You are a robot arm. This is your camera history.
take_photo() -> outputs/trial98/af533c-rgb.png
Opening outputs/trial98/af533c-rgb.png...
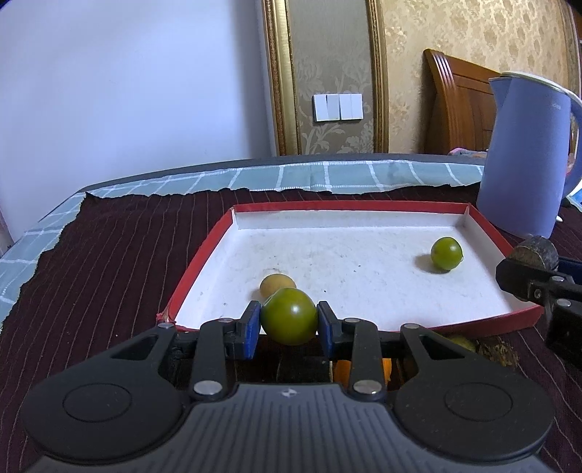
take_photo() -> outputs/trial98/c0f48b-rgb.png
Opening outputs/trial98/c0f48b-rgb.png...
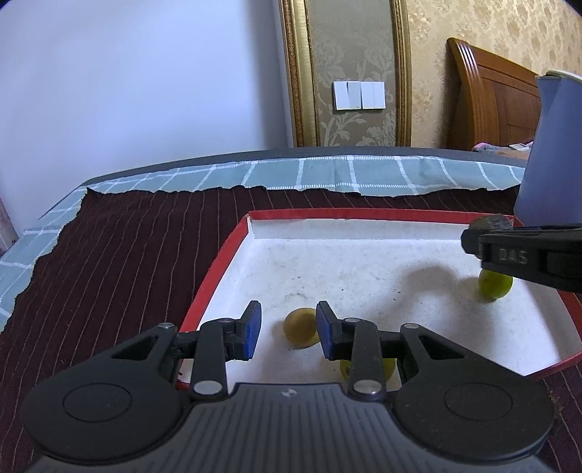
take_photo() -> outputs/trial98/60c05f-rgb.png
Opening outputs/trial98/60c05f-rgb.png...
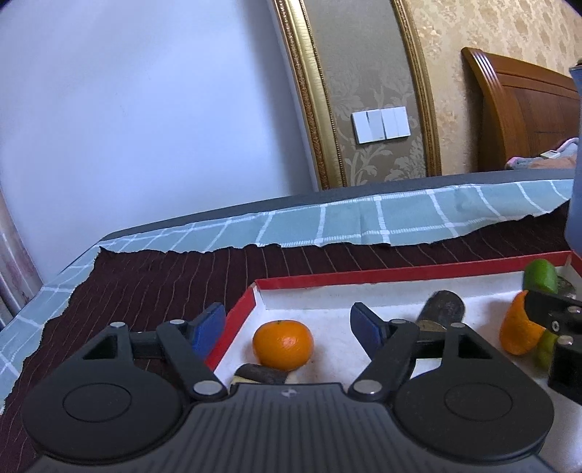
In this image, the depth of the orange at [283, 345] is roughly 17 cm.
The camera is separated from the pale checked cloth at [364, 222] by 38 cm.
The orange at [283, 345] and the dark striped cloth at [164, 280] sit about 25 cm from each other.
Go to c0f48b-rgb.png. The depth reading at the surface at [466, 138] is 80 cm.
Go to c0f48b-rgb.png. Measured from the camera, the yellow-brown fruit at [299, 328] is 18 cm away.
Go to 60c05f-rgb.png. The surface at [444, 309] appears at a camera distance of 16 cm.
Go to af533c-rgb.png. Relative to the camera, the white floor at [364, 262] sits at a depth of 27 cm.
